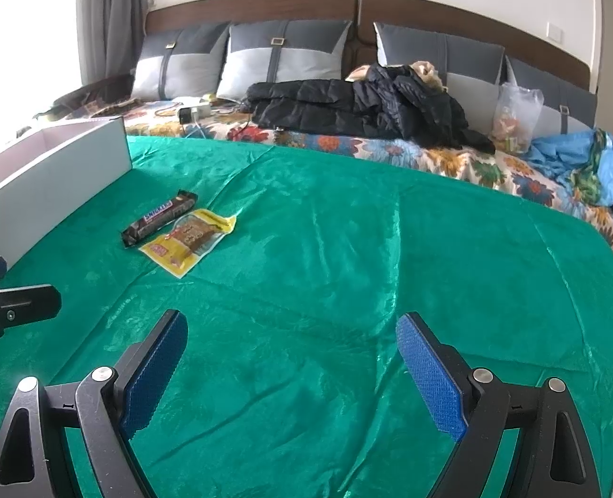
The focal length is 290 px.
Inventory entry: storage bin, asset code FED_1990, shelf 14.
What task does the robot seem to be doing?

It seems to be getting ready to pick up packaged snacks from the table, perhaps to put them in the white box.

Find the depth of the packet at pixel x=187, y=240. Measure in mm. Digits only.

284

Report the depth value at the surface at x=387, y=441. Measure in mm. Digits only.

154

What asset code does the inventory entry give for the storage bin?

The asset code given is FED_1990.

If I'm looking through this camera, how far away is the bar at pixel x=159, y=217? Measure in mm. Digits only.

304

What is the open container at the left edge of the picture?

It is a white box.

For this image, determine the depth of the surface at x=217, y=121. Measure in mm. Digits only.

874

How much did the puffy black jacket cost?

Can't tell from the photo.

